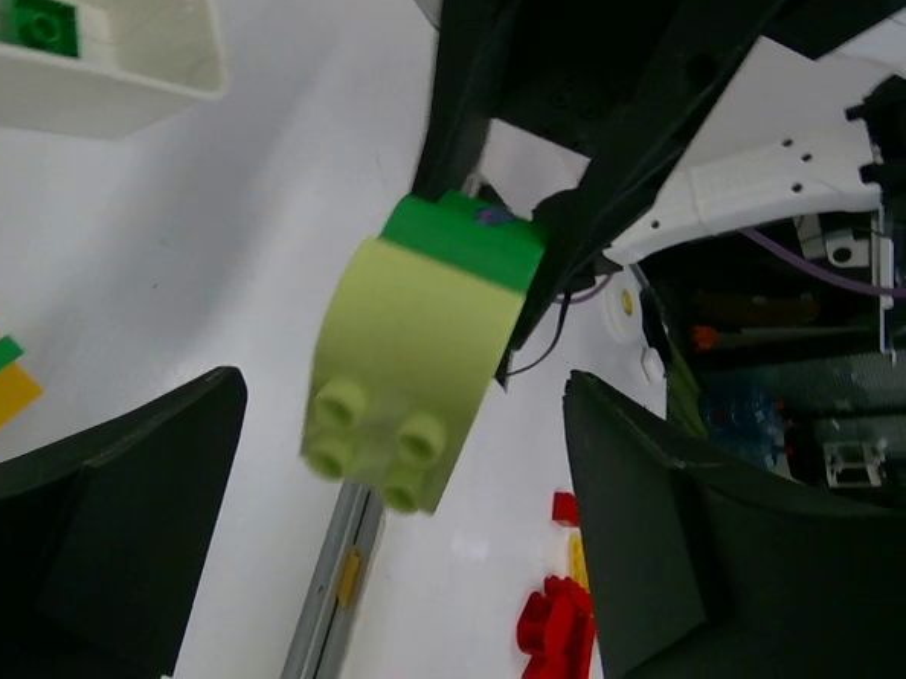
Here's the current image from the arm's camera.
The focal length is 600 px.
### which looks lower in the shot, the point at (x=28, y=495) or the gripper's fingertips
The point at (x=28, y=495)

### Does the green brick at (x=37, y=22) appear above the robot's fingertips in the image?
Yes

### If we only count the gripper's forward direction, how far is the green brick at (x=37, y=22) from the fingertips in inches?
~8.8 inches

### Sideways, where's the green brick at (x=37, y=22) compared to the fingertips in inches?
Left: 7.5 inches

